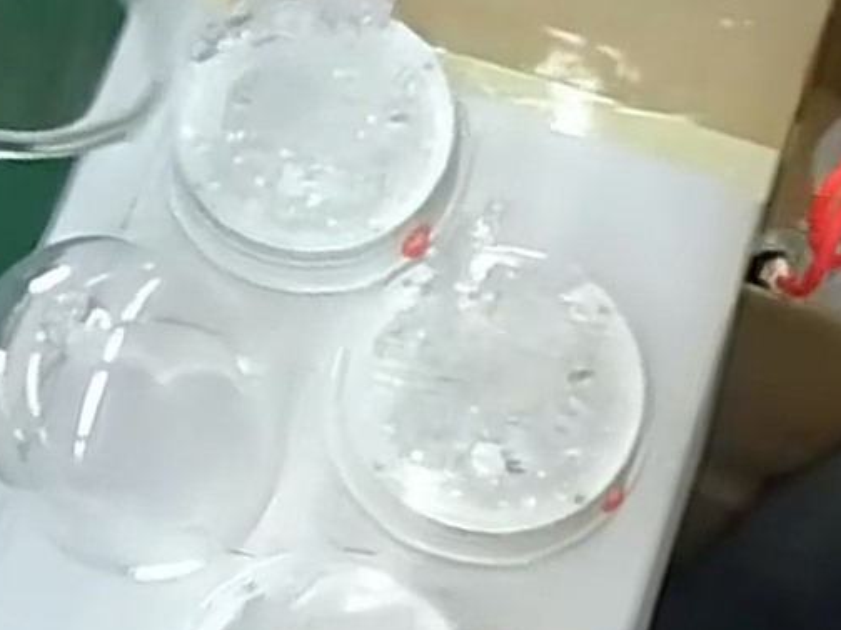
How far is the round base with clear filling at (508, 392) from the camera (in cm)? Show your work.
Opposite edges: (483, 219), (483, 566)
Physical size ≈ 16.2 cm
Size in the image = 566 - 219 = 347 px
Focal length ≈ 1250 px
Depth = focal length × physical size / size in the image = 1250 × 16.2 / 347 = 58.4 cm
